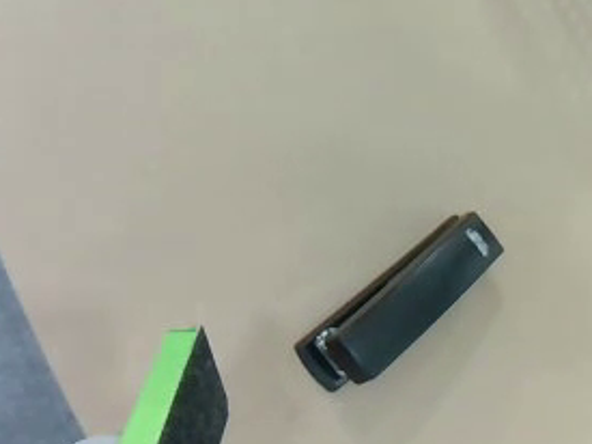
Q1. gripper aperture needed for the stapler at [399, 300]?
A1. 35 millimeters

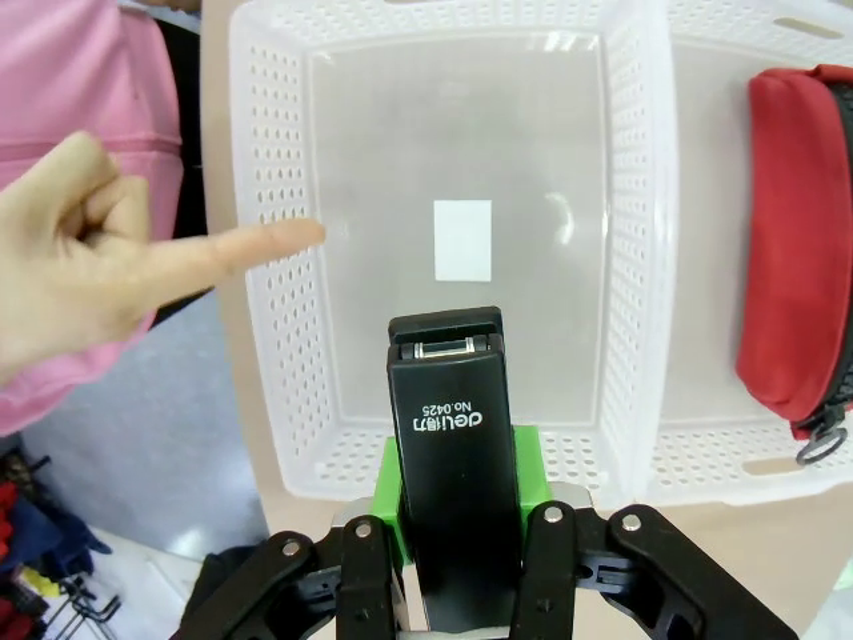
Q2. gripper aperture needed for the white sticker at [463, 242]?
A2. 35 millimeters

